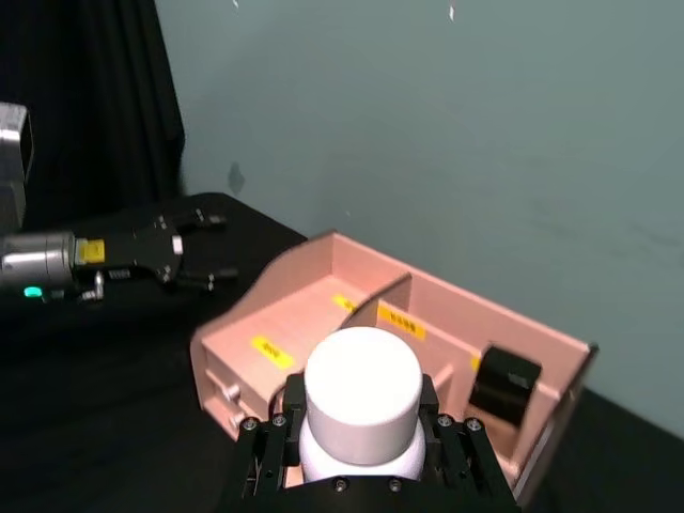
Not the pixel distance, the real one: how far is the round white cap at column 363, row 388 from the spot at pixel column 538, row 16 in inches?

16.9

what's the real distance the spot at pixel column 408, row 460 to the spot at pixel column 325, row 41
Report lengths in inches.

23.9

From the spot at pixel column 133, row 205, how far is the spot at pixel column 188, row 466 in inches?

32.2

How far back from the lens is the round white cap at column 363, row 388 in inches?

4.7

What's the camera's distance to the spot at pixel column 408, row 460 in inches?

4.9

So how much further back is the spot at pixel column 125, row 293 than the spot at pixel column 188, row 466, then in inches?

9.0

